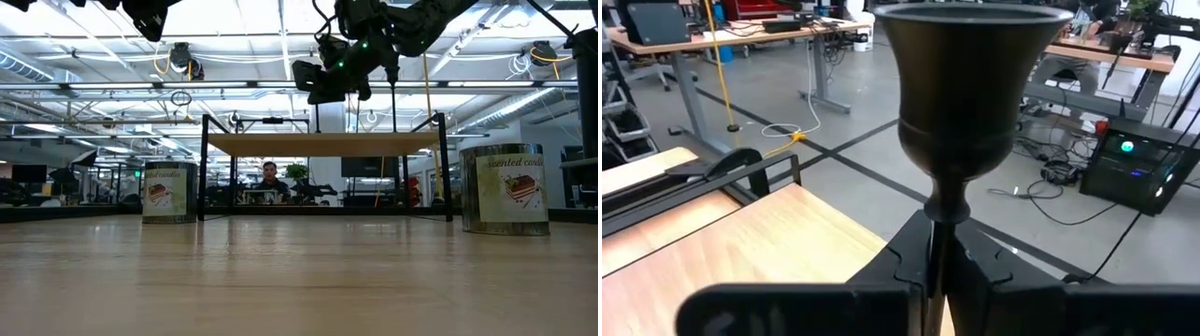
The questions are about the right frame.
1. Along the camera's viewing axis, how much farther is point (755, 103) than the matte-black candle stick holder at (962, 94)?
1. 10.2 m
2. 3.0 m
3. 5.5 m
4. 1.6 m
2
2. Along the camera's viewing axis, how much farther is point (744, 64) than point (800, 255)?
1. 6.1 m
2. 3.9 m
2
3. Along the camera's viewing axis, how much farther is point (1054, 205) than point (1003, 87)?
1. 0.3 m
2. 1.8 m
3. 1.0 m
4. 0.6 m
2
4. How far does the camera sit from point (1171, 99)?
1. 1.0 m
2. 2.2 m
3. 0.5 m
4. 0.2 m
2
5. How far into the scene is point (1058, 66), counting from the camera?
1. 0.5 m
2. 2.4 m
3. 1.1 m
2
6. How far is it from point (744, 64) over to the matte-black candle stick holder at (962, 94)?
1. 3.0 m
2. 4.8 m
2
